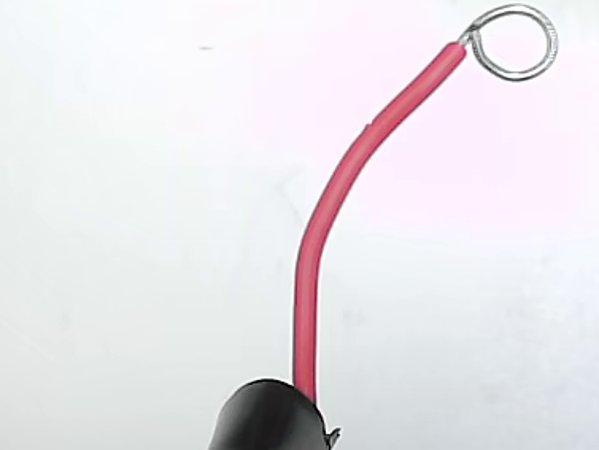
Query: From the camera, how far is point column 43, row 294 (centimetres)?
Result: 24.7 centimetres
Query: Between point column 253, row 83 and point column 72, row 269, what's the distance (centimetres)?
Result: 6.3 centimetres
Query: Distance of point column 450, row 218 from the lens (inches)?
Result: 9.8 inches
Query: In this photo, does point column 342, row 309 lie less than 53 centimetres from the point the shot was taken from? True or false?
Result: True
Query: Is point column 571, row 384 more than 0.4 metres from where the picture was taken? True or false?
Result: False
